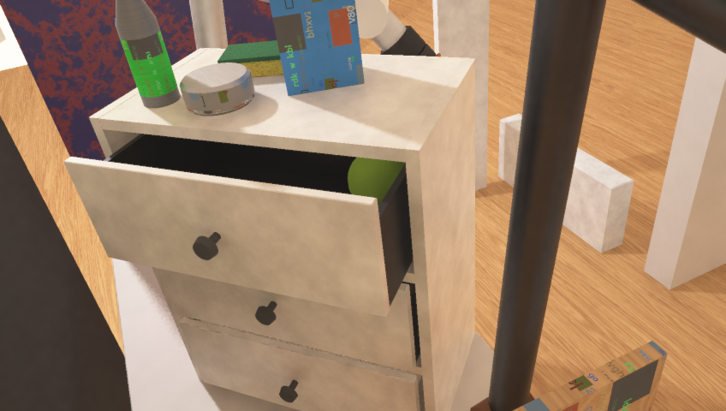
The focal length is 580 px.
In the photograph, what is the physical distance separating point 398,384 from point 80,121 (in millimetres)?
939

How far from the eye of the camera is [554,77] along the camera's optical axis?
0.388 meters

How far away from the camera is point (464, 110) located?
2.334ft

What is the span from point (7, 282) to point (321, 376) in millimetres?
481

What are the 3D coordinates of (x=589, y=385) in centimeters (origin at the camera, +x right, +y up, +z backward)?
(22.8, -18.1, -58.0)

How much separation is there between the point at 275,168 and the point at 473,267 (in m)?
0.346

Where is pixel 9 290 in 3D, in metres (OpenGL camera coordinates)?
(-0.517, -0.125, -0.842)

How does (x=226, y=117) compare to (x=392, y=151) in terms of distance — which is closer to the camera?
(x=392, y=151)

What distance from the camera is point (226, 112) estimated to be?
673mm

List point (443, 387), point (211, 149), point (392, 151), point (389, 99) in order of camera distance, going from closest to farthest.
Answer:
point (392, 151) → point (389, 99) → point (443, 387) → point (211, 149)

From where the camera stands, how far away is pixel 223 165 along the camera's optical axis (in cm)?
90.4

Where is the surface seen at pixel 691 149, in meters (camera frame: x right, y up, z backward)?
(0.943, 0.161, -1.655)

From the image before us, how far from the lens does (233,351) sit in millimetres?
878

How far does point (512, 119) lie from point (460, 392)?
169.4 centimetres

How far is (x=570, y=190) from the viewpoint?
2.138 metres

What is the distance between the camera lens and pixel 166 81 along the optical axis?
2.306 feet

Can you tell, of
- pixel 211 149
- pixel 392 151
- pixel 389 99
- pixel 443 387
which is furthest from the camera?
pixel 211 149

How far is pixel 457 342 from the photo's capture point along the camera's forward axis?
0.873 metres

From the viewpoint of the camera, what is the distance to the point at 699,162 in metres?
1.645

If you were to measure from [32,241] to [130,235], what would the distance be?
481 mm

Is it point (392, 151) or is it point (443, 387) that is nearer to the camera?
point (392, 151)

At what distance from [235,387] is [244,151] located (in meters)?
0.386

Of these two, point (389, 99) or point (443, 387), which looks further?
point (443, 387)
